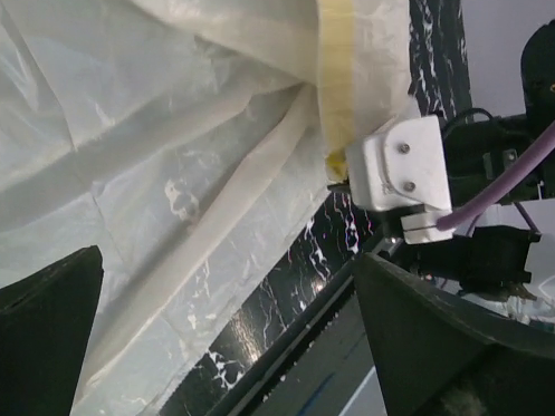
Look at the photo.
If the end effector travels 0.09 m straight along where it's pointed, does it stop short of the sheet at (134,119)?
yes
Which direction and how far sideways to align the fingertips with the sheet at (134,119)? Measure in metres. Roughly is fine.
0.07 m to the left
